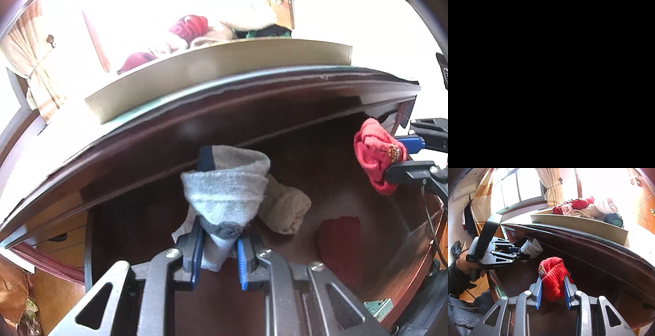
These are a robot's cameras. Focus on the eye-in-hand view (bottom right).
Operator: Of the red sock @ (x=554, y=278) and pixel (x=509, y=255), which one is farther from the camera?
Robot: pixel (x=509, y=255)
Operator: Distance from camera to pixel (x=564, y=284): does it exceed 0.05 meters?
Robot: yes
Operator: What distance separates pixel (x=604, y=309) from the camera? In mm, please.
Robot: 46 millimeters
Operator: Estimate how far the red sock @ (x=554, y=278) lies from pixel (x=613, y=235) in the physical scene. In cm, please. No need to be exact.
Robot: 13 centimeters
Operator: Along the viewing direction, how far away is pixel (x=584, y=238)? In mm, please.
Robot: 134 millimeters
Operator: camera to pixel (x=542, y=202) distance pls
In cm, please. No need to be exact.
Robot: 112 centimeters
